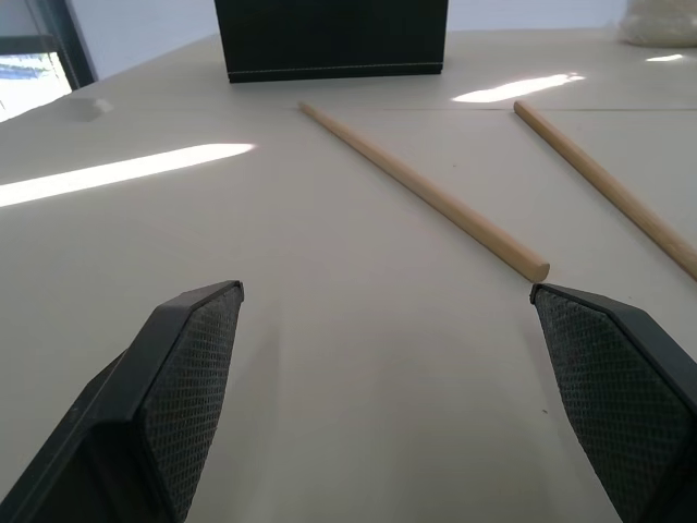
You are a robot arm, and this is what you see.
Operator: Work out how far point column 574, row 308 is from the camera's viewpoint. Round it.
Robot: roughly 8 centimetres
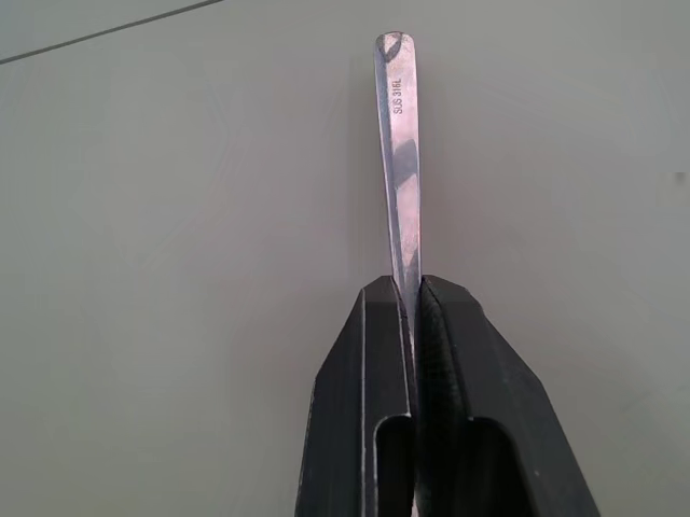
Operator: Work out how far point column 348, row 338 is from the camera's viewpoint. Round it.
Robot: roughly 7 centimetres
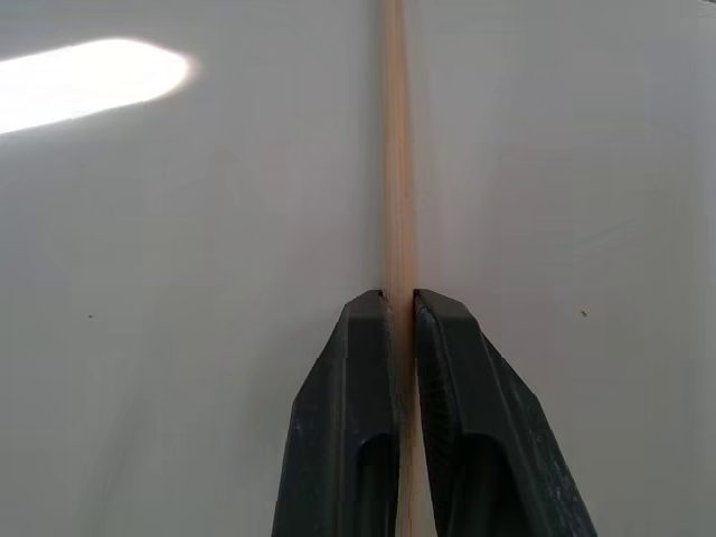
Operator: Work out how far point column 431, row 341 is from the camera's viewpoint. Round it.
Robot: roughly 8 centimetres
